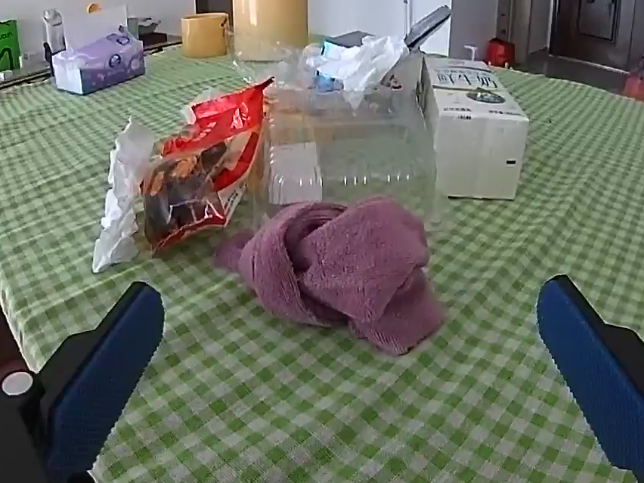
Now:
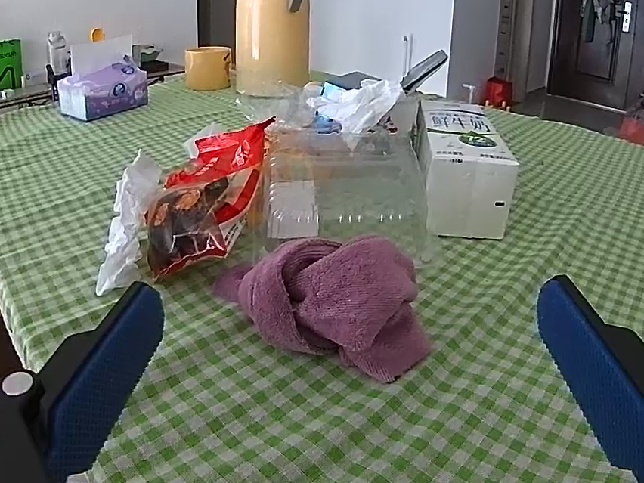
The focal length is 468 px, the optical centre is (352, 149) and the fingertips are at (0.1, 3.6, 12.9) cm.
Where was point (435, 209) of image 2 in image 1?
[443, 169]
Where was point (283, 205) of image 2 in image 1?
[283, 168]
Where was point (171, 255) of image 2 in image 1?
[168, 226]
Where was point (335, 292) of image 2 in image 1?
[341, 260]
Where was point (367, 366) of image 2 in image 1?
[378, 338]
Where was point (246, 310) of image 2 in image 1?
[248, 281]
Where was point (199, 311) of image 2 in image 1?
[200, 283]
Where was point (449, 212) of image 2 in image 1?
[458, 172]
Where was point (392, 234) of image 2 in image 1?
[400, 196]
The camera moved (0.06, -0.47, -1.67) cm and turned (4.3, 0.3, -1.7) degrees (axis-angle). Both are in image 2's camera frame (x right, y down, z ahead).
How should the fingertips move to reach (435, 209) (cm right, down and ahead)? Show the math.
Same point in image 1: (443, 169)
Lens distortion: small
Corrected for the turn = (443, 169) rotated by (-4.3, -0.3, 1.7) degrees = (440, 207)
Parallax in x = 440 - 435 = 5 px, too small to triangulate
Depth by eye ~ 37.7 cm
Right of the camera ~ 6.7 cm
Down from the camera ~ 5.0 cm
From the fingertips = (right, down, depth) - fingertips = (6.7, 5.0, 37.7) - (0.1, 3.6, 12.9) = (6.6, 1.4, 24.8) cm
Between the fingers? no
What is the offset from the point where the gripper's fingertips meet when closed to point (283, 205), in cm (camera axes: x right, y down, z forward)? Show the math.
Same point in image 1: (283, 168)
Lens distortion: small
Corrected for the turn = (283, 168) rotated by (-4.3, -0.3, 1.7) degrees = (279, 201)
Parallax in x = 279 - 283 = -4 px, too small to triangulate
Depth by eye ~ 31.0 cm
Right of the camera ~ -4.7 cm
Down from the camera ~ 3.8 cm
From the fingertips = (right, down, depth) - fingertips = (-4.7, 3.8, 31.0) - (0.1, 3.6, 12.9) = (-4.8, 0.2, 18.1) cm
Between the fingers? no
